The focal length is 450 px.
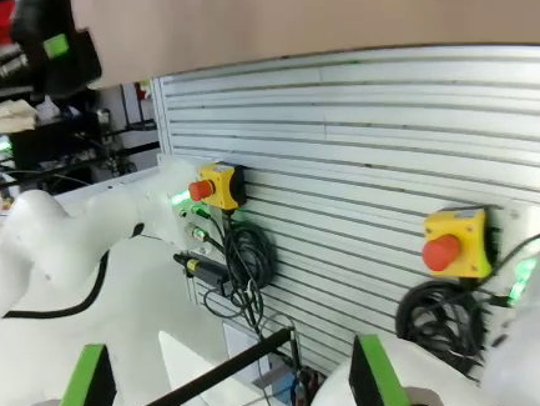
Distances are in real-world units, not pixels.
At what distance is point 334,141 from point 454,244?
0.875 ft

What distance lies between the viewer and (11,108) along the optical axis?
1.735 meters

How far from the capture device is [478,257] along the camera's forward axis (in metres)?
0.507

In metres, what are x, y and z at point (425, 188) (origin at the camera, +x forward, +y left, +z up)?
(0.603, -0.216, 0.022)

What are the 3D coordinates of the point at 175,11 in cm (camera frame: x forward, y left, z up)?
(65.8, 14.3, 30.1)

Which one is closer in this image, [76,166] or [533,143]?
[533,143]

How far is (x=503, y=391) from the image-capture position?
0.287 m

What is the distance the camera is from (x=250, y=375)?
1007 mm

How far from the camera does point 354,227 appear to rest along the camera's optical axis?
2.364 ft

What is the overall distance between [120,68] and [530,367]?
839 millimetres

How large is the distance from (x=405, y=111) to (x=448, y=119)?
0.064 m

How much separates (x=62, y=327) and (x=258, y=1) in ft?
5.206

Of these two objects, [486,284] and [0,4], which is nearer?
[486,284]

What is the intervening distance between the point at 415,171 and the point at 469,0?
0.291 meters

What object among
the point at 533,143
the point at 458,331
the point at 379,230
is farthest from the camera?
the point at 379,230

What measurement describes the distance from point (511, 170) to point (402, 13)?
0.239 m

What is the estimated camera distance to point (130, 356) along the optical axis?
1589 millimetres

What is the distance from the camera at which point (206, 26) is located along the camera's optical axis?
24.37 inches

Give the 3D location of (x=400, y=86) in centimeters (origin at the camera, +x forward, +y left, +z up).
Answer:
(58.3, -17.8, 15.6)

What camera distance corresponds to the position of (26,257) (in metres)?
0.713

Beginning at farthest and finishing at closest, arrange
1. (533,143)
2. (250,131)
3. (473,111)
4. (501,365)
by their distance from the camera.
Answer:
(250,131) > (473,111) > (533,143) > (501,365)

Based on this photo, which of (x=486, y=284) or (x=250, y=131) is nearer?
(x=486, y=284)

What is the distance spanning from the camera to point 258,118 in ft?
2.669
